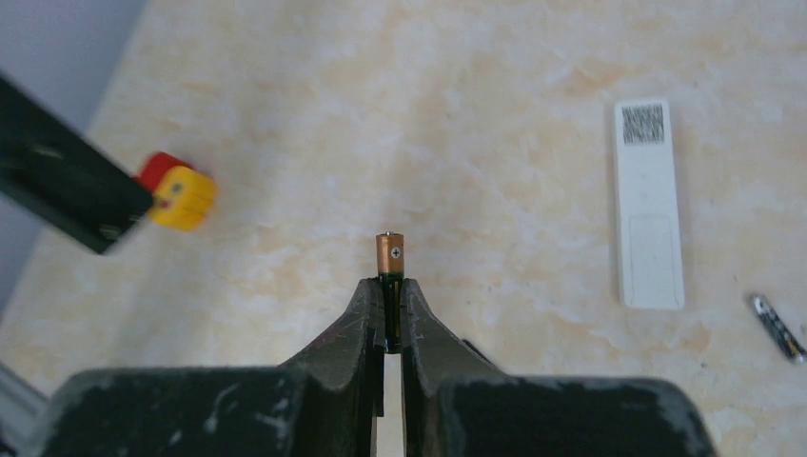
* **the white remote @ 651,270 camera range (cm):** 27
